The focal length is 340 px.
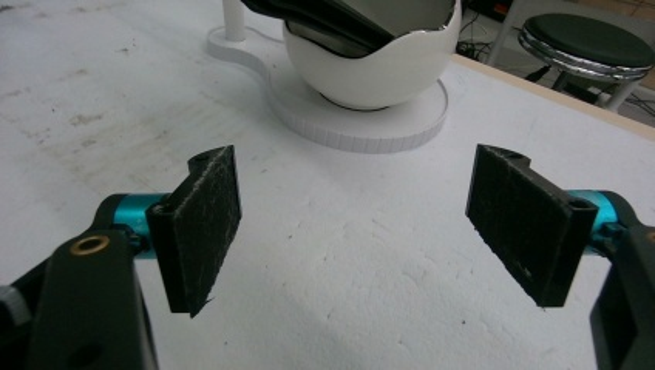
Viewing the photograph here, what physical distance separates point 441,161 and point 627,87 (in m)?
1.790

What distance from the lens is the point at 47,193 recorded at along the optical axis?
205mm

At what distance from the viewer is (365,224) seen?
0.214 m

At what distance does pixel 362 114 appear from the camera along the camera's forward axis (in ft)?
0.900

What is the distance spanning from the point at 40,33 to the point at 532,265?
46.3 centimetres

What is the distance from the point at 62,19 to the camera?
36.7 cm

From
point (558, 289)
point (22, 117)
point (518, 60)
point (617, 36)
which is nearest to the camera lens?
point (558, 289)

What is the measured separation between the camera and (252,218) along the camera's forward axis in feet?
0.684

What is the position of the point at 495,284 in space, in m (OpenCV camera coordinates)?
(0.097, 0.058, 0.194)

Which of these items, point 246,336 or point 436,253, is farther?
point 436,253

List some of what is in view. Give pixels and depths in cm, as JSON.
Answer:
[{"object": "bowl", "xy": [371, 73], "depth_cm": 22.3}]

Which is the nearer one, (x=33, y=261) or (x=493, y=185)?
(x=493, y=185)

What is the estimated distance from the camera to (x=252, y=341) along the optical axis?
6.26 inches

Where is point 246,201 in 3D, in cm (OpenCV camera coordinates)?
(-5.2, 1.1, 21.7)

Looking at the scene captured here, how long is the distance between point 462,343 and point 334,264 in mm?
77

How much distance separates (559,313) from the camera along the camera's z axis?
0.607 feet

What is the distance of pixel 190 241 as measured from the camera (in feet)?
0.260

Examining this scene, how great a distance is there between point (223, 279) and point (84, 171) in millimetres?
127
